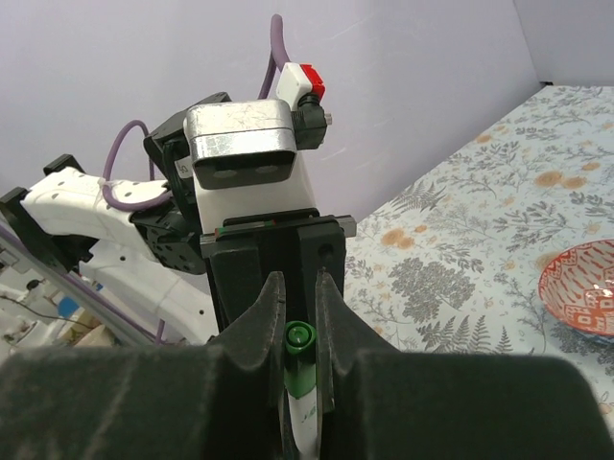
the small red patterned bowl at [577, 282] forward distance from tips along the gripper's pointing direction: 14.1 cm
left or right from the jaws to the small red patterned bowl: right
